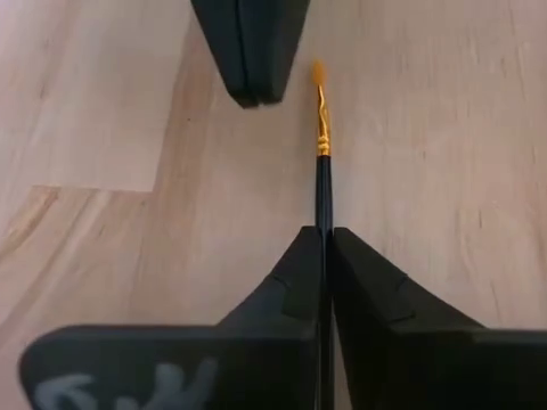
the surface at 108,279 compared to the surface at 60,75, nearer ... surface at 108,279
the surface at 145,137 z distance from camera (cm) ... 12.3
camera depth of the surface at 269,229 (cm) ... 10.9
